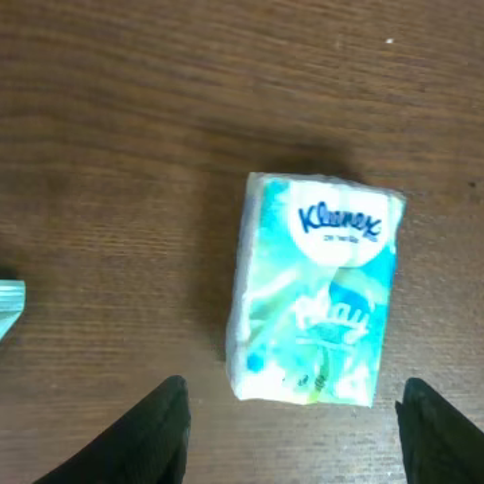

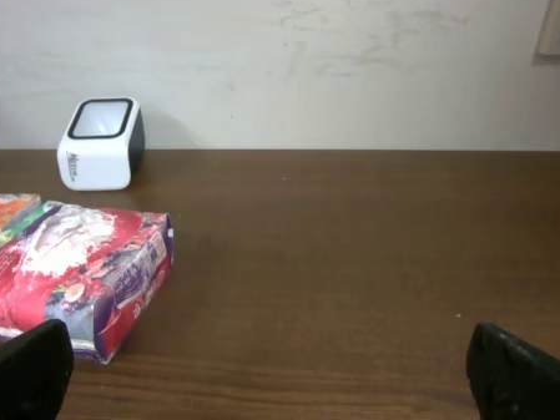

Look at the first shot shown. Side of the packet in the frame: right.
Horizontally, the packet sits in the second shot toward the left.
